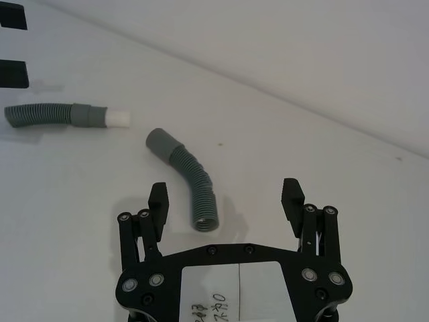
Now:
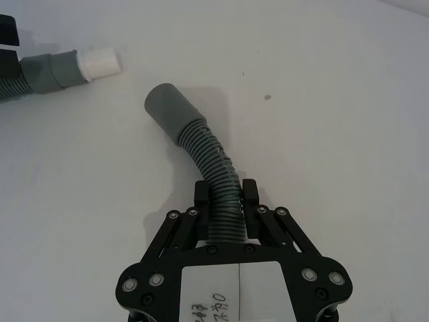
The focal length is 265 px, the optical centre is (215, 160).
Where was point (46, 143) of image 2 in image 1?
[78, 159]
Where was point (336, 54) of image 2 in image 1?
[255, 128]
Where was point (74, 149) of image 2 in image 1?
[97, 163]
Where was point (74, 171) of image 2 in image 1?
[96, 175]
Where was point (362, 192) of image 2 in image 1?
[269, 195]
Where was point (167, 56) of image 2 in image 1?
[158, 120]
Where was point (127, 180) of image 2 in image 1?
[131, 182]
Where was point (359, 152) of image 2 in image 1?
[267, 176]
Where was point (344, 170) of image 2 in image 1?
[259, 184]
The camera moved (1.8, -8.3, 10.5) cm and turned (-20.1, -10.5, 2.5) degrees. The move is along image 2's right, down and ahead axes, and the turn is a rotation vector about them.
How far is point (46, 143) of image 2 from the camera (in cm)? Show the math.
In image 1: (78, 159)
Lens distortion: small
Corrected for the turn = (78, 159) rotated by (20.1, 10.5, -2.5) degrees = (127, 71)
Disparity in x = 127 - 46 = 81 px
Pixels from centre = 127 - 215 = -88 px
Depth = (focal length · move right - pixels from centre · move ahead) / disparity = (265 · 1.8 - (-88) · 10.5) / 81 = (477 - (-924)) / 81 = 1401 / 81 = 17.3 cm
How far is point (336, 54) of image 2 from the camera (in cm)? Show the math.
In image 1: (255, 128)
Lens distortion: small
Corrected for the turn = (255, 128) rotated by (20.1, 10.5, -2.5) degrees = (311, 17)
Disparity in y = 17 - 54 = -37 px
Pixels from centre = 17 - 160 = -143 px
Depth = (focal length · move down - pixels from centre · move ahead) / disparity = (265 · (-8.3) - (-143) · 10.5) / (-37) = (-2199.5 - (-1501.5)) / (-37) = -698 / (-37) = 18.9 cm
